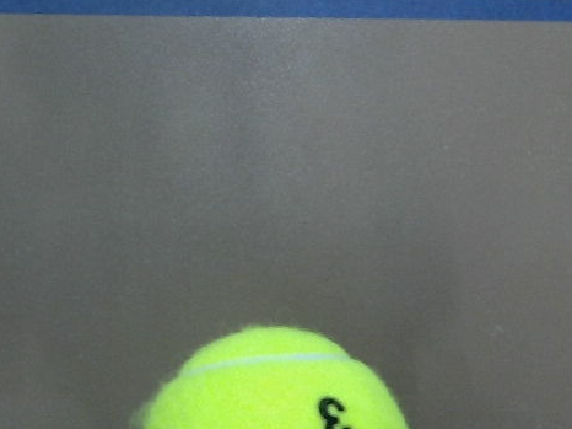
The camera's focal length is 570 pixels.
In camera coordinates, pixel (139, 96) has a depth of 0.19 metres.
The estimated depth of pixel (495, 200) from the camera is 0.20 metres.
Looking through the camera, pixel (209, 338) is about 0.18 metres away.
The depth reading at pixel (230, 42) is 0.20 metres.
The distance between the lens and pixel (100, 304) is 0.18 metres.
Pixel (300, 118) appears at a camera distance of 0.20 metres.
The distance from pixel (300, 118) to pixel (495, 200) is 0.07 metres.
